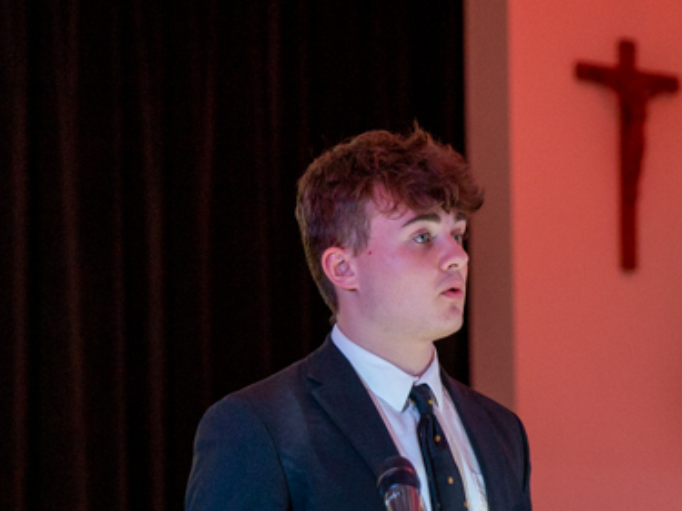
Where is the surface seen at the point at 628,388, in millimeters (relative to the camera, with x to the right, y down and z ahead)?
(807, 375, 5279)

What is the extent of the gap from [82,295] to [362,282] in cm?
291

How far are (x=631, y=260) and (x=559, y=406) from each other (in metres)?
0.48

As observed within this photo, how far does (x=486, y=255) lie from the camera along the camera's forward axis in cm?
528

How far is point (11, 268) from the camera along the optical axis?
487 cm

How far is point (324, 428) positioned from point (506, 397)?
3070 mm

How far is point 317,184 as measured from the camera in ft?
7.42

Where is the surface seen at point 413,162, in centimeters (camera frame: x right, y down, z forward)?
(8, -11, 220)

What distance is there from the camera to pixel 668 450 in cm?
531

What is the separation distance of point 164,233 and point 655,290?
1.41 metres

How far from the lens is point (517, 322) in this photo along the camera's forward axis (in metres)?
5.12

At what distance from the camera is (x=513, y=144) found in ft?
17.0

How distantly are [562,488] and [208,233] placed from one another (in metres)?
1.21

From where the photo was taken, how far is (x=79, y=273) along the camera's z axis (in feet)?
16.3

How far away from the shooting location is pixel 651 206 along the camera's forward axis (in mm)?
5414

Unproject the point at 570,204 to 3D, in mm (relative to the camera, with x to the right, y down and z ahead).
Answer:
(640, -141, 5271)

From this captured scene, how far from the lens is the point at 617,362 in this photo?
527 centimetres
